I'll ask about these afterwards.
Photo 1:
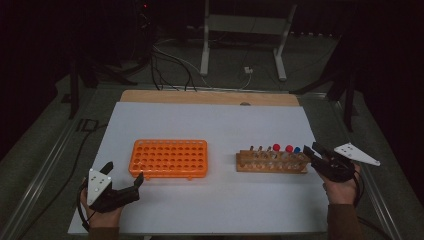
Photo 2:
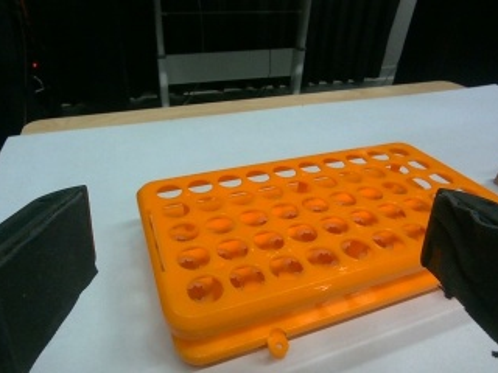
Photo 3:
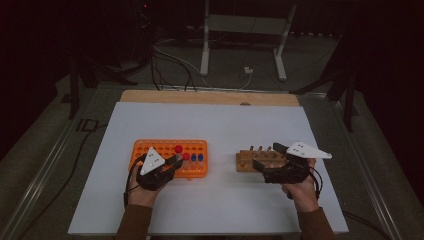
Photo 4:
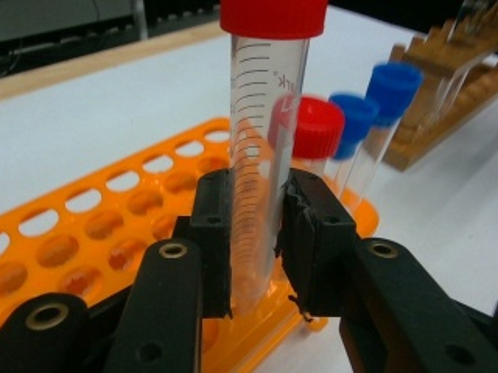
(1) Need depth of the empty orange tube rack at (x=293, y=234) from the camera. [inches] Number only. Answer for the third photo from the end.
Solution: 8.4
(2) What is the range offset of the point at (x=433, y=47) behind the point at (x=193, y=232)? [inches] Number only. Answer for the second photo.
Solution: 46.8
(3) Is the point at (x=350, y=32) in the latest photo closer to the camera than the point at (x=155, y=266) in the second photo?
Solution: no
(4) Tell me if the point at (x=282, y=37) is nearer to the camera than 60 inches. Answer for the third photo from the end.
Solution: no
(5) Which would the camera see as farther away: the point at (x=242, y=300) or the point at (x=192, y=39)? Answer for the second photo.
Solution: point at (x=192, y=39)
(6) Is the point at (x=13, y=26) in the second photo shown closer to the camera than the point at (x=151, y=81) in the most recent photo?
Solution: no
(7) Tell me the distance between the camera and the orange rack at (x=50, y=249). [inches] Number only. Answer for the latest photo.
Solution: 5.7
